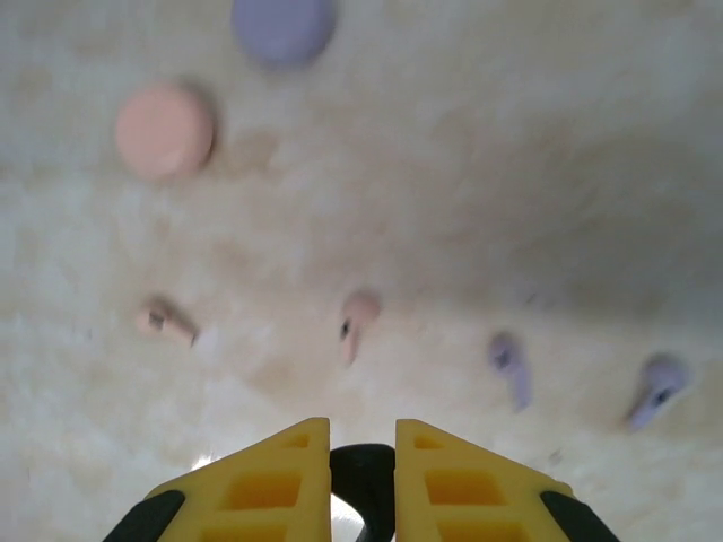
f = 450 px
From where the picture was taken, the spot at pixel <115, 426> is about 9.1 in away.
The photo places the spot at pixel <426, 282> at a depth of 8.3 in.
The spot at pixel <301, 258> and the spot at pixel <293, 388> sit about 2.5 in from each other.
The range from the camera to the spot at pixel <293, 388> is 8.6 in.
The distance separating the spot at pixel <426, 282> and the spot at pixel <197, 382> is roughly 5.0 in.
